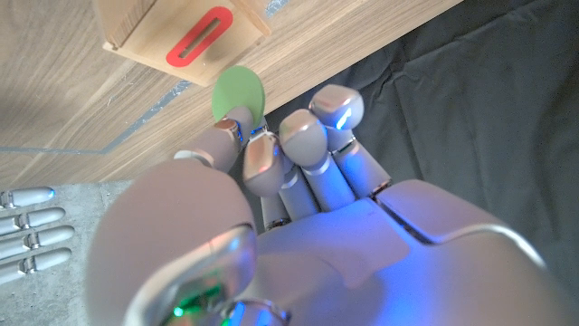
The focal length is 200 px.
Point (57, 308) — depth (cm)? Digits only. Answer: 48.1
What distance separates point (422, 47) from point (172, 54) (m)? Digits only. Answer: 0.492
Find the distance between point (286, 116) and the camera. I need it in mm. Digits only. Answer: 557
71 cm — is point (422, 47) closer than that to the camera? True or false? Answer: True
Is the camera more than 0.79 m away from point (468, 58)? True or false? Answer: False
